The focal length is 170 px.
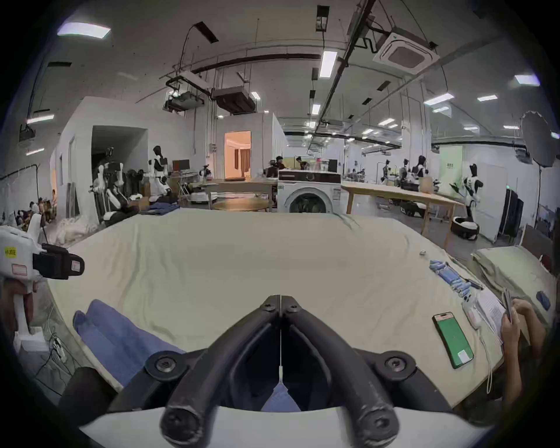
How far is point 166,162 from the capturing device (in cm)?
312.6

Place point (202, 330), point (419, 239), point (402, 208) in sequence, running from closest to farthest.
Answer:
point (202, 330) < point (419, 239) < point (402, 208)

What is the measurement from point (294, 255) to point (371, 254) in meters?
0.296

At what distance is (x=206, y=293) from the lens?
370mm

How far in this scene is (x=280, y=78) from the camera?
5.524 meters

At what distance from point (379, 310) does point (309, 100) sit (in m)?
9.408

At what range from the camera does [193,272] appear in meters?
0.443

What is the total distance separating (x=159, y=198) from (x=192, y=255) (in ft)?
11.657

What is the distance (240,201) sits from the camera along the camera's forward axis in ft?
7.039

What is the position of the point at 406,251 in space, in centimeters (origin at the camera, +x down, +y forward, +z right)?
(11.8, 57.0, 54.2)

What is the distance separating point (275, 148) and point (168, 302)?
6.924m

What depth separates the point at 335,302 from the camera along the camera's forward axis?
355mm

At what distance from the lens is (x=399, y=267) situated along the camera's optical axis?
1.533 ft

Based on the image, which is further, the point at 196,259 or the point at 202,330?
the point at 196,259

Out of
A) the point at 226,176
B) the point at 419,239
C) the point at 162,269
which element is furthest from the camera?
the point at 226,176

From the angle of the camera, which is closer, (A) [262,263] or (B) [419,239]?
(A) [262,263]

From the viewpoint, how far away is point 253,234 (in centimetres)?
74.4

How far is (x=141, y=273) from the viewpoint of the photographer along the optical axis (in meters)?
0.392

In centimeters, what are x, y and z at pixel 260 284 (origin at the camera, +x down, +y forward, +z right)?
(15.9, 42.0, -5.1)

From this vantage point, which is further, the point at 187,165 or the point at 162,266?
the point at 187,165

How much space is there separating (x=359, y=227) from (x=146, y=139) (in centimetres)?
561.6

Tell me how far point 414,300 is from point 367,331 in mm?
189

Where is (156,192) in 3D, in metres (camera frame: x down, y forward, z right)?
(-0.773, 3.225, -2.971)
